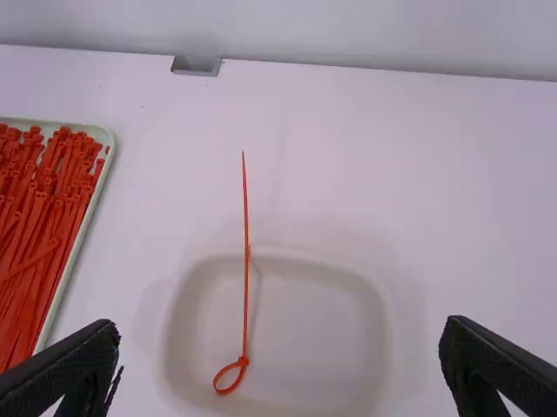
Tell me how to nudge the arm so it's aiming right at the small grey bracket @ <195, 65>. (in cm) 11.4 to the left / 5.2 up
In this picture, the white dish @ <382, 295> is left of the gripper or right? right
Find the depth of the small grey bracket @ <195, 65>. (in cm) Leave out the unit. 45.0
How far ahead of the fingertips, along the approach axis, is the white dish @ <382, 295> (cm)? Leave out the unit. 15.6
